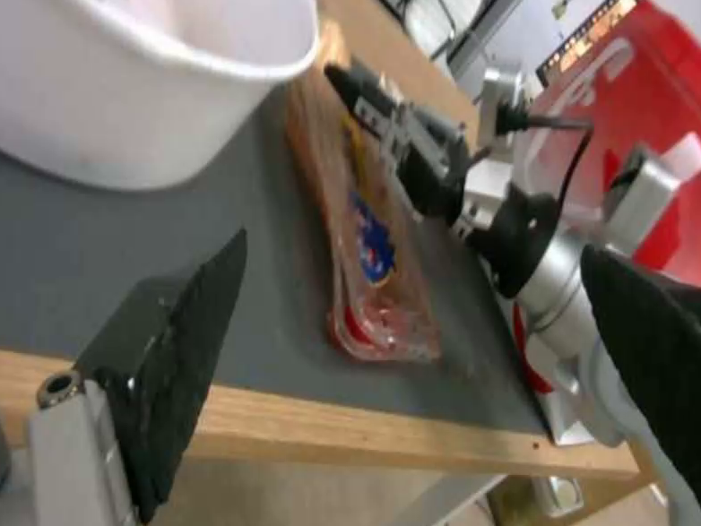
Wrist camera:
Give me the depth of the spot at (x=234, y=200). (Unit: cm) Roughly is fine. 29
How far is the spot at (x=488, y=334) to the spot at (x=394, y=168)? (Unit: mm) 202
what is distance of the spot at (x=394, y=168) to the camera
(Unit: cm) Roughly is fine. 34
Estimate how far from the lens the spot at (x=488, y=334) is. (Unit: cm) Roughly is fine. 46
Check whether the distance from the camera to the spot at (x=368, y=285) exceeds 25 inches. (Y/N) N.
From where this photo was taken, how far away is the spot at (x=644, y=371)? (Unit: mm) 93
